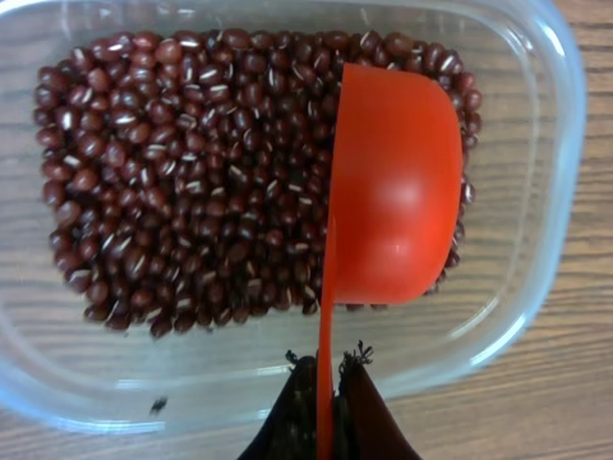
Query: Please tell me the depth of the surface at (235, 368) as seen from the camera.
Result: around 20.1 cm
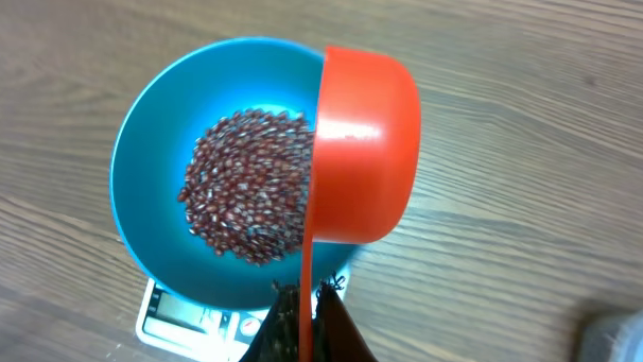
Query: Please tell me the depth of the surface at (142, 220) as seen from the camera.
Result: around 21.5 cm
